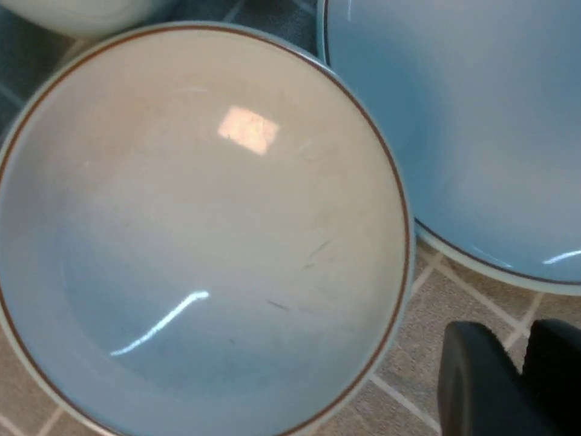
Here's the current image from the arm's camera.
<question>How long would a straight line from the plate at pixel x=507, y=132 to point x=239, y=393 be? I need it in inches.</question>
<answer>Close to 5.2 in.</answer>
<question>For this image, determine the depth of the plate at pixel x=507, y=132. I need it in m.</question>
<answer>I'd estimate 0.200 m.</answer>
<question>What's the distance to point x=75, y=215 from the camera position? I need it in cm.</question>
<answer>19.4 cm or so.</answer>
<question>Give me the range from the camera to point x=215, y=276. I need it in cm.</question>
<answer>Its depth is about 20.2 cm.</answer>
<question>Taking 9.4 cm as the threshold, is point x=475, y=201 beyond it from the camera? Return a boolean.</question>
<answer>true</answer>
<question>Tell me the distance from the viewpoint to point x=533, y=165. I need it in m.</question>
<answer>I'd say 0.199 m.</answer>
